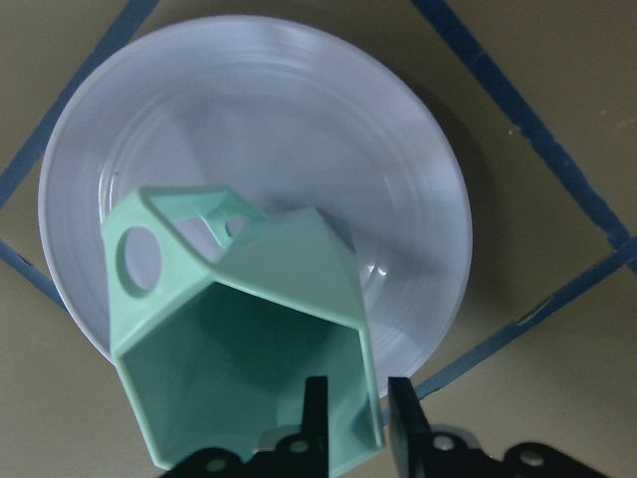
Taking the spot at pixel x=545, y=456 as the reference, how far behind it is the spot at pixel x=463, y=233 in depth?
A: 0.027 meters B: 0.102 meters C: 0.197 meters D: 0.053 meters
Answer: B
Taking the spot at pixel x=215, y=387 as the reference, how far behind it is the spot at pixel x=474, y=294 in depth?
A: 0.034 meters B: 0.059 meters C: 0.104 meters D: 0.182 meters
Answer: B
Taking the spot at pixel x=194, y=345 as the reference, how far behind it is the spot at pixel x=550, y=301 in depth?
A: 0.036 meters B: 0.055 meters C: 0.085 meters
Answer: B
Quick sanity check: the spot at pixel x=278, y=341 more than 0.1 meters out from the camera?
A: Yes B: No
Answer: A
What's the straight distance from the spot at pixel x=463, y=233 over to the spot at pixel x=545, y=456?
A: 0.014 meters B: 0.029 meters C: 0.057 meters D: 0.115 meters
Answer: D
